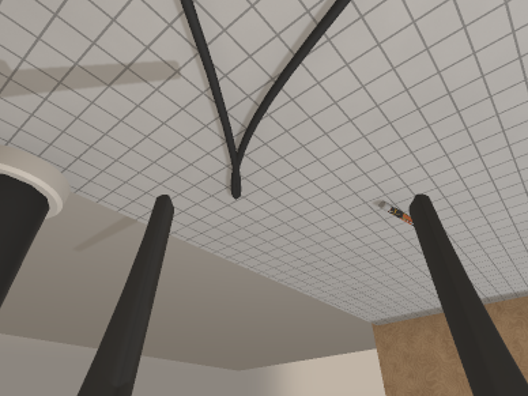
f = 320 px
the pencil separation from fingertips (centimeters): 24
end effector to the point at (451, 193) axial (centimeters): 11
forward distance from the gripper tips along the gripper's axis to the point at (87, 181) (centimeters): 11
